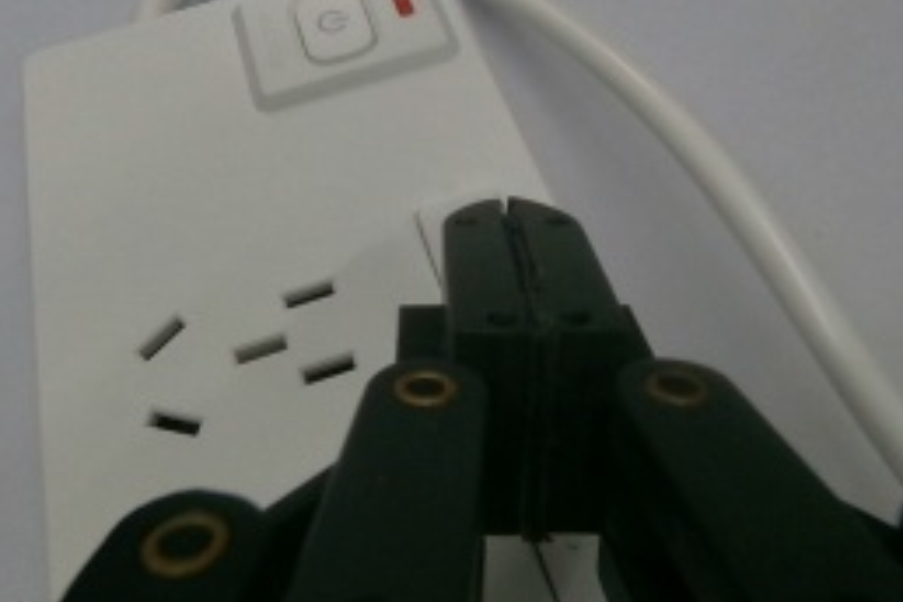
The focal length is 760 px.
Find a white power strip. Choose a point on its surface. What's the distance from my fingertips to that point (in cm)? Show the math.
Where the fingertips would meet: at (488, 274), depth: about 11.4 cm
White power strip: at (250, 173), depth: about 13.1 cm
Forward = object depth - fingertip depth = 13.1 - 11.4 = 1.7 cm
Right of the fingertips: about -3.9 cm
Down from the fingertips: about -1.6 cm
Distance = sqrt(forward^2 + right^2 + down^2) = sqrt(1.7^2 + (-3.9)^2 + (-1.6)^2) = 4.5 cm
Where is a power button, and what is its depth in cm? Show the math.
Position in the image: (337, 36)
Opposite edges: (301, 35), (364, 14)
Apparent size = sqrt((364 - 301)^2 + (35 - 14)^2) = 66 px
True size: about 1.3 cm
Distance = focal length * true size / apparent size = 760 * 1.3 / 66 = 15.0 cm
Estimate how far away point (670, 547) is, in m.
0.06
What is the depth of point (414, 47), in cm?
14.1
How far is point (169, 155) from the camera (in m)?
0.13
